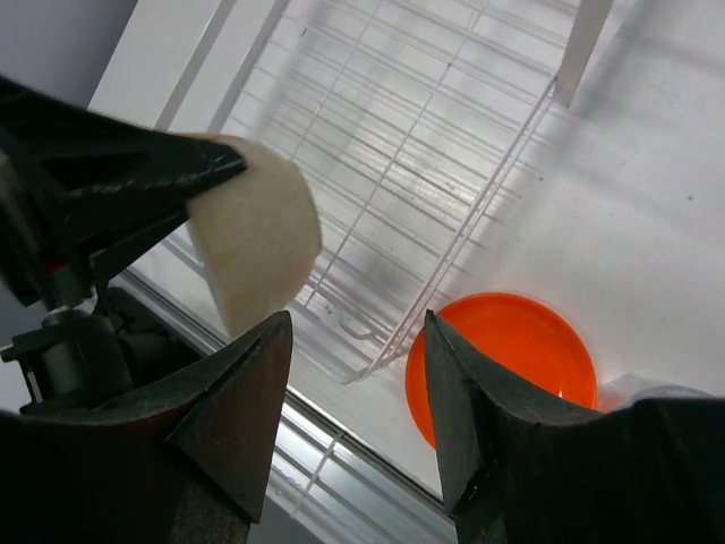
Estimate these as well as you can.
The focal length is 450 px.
Along the camera's viewing axis, pixel x=333, y=317 is 42.6 centimeters out.
A string stretched from pixel x=517, y=328 to pixel x=333, y=317 would measure 16.7 centimeters.
Out of pixel x=47, y=23 and pixel x=467, y=158, the one further from the camera is pixel x=47, y=23.
Comparing pixel x=269, y=491 with pixel x=561, y=220, the object at greater depth is pixel x=269, y=491.
Pixel x=269, y=491 and pixel x=467, y=158 are 36.9 centimeters apart.
Out of pixel x=517, y=328 and pixel x=190, y=354, closest to the camera is pixel x=517, y=328.
